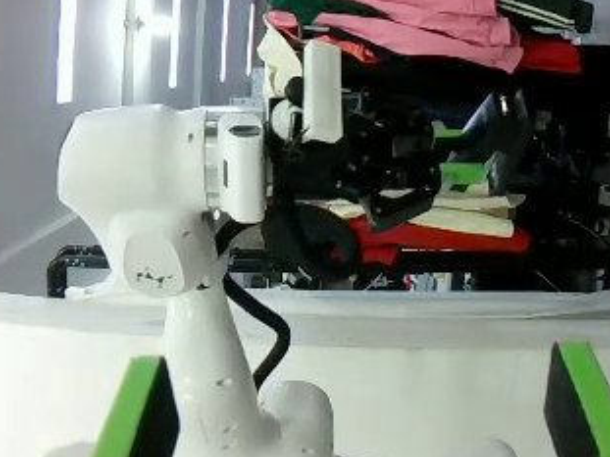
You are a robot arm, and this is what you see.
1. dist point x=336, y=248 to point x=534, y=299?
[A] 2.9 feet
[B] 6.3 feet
[B]
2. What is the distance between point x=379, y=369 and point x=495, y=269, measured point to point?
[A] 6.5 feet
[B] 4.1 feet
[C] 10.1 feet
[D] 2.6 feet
[D]
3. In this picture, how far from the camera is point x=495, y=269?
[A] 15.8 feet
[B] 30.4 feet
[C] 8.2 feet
[C]
